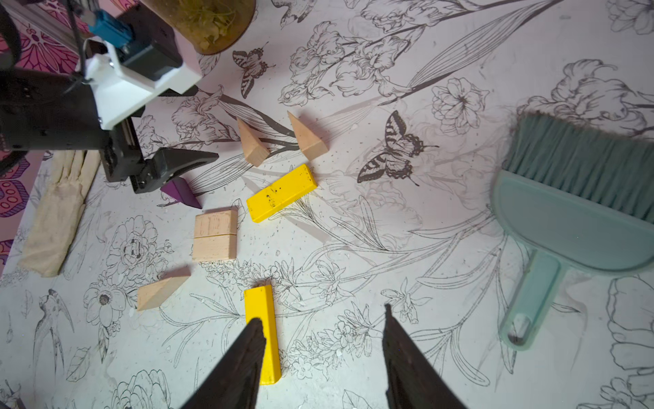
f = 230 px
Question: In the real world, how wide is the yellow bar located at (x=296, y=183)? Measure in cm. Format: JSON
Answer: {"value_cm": 3.3}

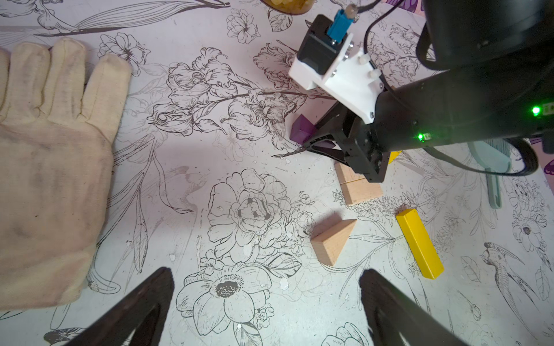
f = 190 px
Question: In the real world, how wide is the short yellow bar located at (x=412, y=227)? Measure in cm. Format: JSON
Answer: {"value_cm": 3.3}

